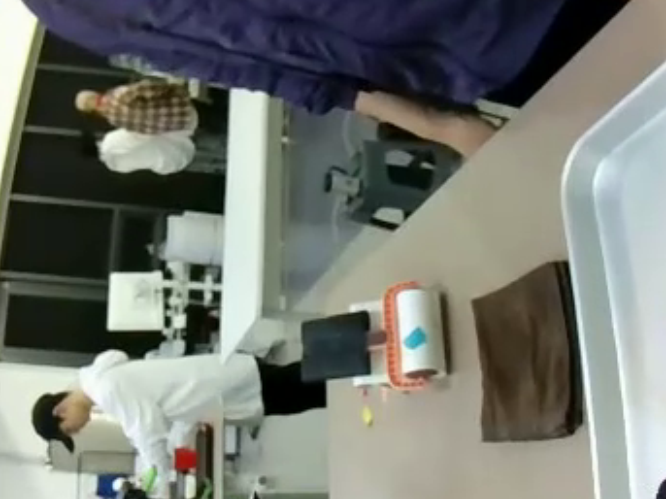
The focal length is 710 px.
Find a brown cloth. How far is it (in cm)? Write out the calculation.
Position in the image: (523, 321)
Edges: (522, 278), (534, 439)
Size in the image = √((534 − 522)² + (439 − 278)²) = 161 px
Physical size ≈ 15.9 cm
Distance = focal length × physical size / size in the image = 710 × 15.9 / 161 = 70.1 cm
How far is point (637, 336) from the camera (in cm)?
52.5
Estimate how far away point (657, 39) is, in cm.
51.4
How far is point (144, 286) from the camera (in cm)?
508.9
